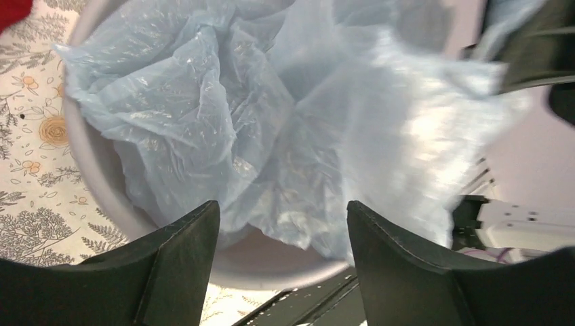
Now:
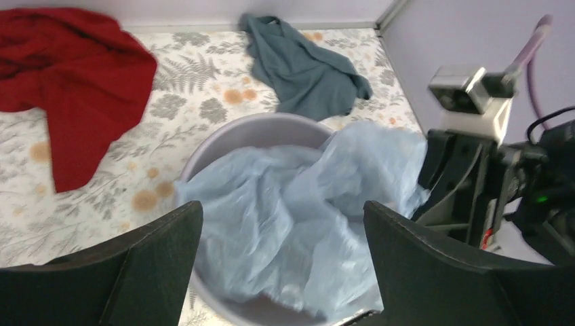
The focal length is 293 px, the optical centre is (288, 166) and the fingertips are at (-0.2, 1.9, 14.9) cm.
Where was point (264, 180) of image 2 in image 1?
[230, 34]
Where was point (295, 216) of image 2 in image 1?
[295, 90]
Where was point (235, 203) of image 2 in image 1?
[180, 71]
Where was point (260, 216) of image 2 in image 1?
[232, 93]
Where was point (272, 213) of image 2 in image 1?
[253, 87]
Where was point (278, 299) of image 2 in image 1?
[272, 234]
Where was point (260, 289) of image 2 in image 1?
[244, 222]
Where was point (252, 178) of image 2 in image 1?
[207, 28]
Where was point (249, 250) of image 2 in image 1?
[219, 155]
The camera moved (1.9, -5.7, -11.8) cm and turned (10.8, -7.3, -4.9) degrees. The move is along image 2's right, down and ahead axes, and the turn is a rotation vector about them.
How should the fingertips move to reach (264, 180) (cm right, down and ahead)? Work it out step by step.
Same point in image 1: (230, 34)
Lens distortion: small
With the camera's turn undone = (230, 34) rotated by (-10.8, 7.3, 4.9) degrees = (279, 95)
Disparity in y = 95 - 180 = -85 px
Pixels from centre = 95 - 166 = -71 px
Depth = (focal length * move down - pixels from centre * move ahead) / disparity = (293 * (-5.7) - (-71) * (-11.8)) / (-85) = (-1670.1 - 837.8) / (-85) = -2507.9 / (-85) = 29.5 cm
Right of the camera = (x - centre x) * depth / focal length = (264 - 288) * 29.5 / 293 = -2.4 cm
Down from the camera = (y - centre y) * depth / focal length = (180 - 166) * 29.5 / 293 = 1.4 cm
From the fingertips = (right, down, depth) - fingertips = (-2.4, 1.4, 29.5) - (-0.2, 1.9, 14.9) = (-2.2, -0.5, 14.6) cm
Between the fingers? no
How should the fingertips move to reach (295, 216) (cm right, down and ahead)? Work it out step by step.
Same point in image 1: (295, 90)
Lens distortion: small
With the camera's turn undone = (295, 90) rotated by (-10.8, 7.3, 4.9) degrees = (336, 149)
Disparity in y = 149 - 216 = -67 px
Pixels from centre = 149 - 166 = -17 px
Depth = (focal length * move down - pixels from centre * move ahead) / disparity = (293 * (-5.7) - (-17) * (-11.8)) / (-67) = (-1670.1 - 200.6) / (-67) = -1870.7 / (-67) = 27.9 cm
Right of the camera = (x - centre x) * depth / focal length = (295 - 288) * 27.9 / 293 = 0.7 cm
Down from the camera = (y - centre y) * depth / focal length = (216 - 166) * 27.9 / 293 = 4.8 cm
From the fingertips = (right, down, depth) - fingertips = (0.7, 4.8, 27.9) - (-0.2, 1.9, 14.9) = (0.9, 2.9, 13.0) cm
Between the fingers? no
